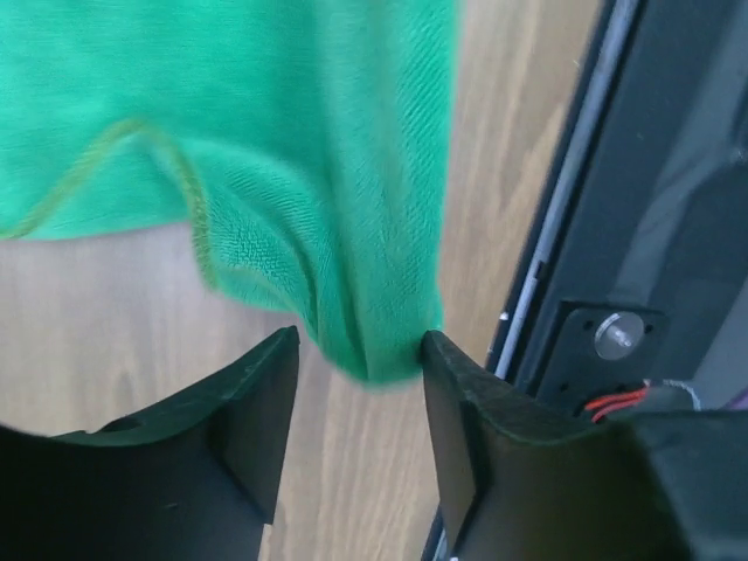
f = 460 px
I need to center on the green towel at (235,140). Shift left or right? Left
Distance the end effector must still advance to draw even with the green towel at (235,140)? Around 6.9 cm
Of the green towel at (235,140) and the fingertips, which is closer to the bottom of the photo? The fingertips
